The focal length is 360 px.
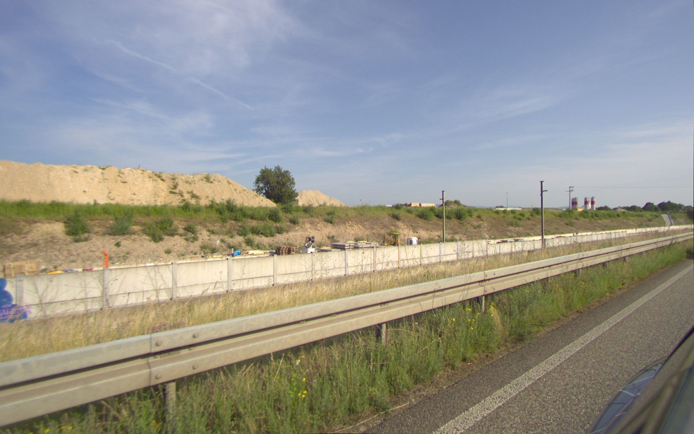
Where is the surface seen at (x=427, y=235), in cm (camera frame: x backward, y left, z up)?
(-6684, -1588, -405)

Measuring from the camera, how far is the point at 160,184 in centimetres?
6014

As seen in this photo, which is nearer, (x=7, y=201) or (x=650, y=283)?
(x=650, y=283)

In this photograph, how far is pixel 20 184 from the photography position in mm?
46929

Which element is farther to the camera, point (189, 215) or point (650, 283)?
point (189, 215)

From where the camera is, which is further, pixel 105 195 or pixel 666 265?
pixel 105 195

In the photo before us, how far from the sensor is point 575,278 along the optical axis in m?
6.90

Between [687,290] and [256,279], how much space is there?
15.8 m

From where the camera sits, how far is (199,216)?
158 ft

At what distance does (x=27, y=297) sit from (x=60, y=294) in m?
0.92

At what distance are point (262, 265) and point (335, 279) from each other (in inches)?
190

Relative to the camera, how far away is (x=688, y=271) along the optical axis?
31.4 feet

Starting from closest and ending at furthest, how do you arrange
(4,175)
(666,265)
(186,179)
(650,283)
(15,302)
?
1. (650,283)
2. (666,265)
3. (15,302)
4. (4,175)
5. (186,179)

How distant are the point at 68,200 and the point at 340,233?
38.1 metres

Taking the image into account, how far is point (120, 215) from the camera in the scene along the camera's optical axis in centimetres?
4097

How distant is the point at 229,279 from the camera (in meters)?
17.2

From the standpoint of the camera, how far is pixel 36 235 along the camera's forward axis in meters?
35.1

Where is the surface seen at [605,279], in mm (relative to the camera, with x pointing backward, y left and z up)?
(-7022, -5161, -1252)

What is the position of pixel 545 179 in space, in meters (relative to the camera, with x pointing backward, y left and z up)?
(-41.46, -23.53, 3.71)

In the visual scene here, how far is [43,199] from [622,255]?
59774 mm

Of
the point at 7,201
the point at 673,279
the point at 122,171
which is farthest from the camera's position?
the point at 122,171

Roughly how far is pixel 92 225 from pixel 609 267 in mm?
45935

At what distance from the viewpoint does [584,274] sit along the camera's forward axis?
273 inches
